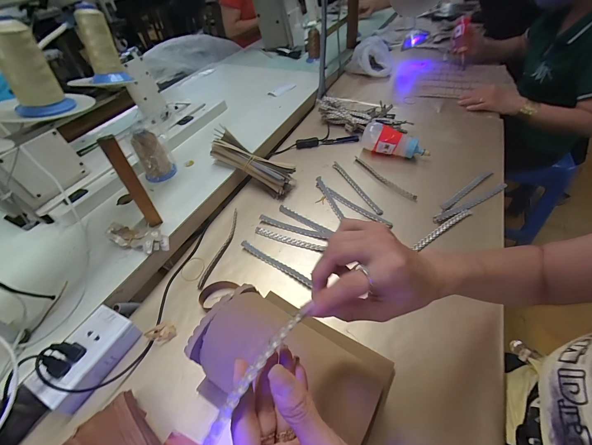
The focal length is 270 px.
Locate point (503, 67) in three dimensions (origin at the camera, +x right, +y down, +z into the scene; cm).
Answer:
(72.4, -54.2, 96.1)

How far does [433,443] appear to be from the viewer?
1.042 ft

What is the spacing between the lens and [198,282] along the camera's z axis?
47.5cm

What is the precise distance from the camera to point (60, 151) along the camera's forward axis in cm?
57.6

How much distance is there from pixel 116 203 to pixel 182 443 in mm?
472

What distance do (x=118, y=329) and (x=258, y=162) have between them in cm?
39.5

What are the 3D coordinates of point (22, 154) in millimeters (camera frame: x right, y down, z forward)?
(-510, -126, 513)

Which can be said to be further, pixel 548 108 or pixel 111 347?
pixel 548 108

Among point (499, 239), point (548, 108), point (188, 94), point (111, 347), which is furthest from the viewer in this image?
point (188, 94)

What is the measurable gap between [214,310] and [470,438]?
332 millimetres

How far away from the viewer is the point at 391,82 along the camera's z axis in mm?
954

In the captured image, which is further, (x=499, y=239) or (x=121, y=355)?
(x=499, y=239)

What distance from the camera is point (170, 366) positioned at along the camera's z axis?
0.394 meters

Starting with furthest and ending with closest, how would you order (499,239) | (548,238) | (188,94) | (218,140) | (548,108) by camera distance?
(548,238), (188,94), (548,108), (218,140), (499,239)

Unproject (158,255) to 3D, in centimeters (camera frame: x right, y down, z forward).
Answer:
(-24.4, 5.8, 49.0)

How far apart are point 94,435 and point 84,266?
28.3 centimetres

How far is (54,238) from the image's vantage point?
538mm

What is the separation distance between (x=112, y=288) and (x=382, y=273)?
0.442 m

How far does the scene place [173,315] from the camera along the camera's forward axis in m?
0.439

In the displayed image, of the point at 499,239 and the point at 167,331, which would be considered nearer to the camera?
the point at 167,331

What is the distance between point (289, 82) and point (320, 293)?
0.940 m

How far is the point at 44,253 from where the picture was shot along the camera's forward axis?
20.34 inches

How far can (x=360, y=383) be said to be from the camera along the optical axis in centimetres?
26.8
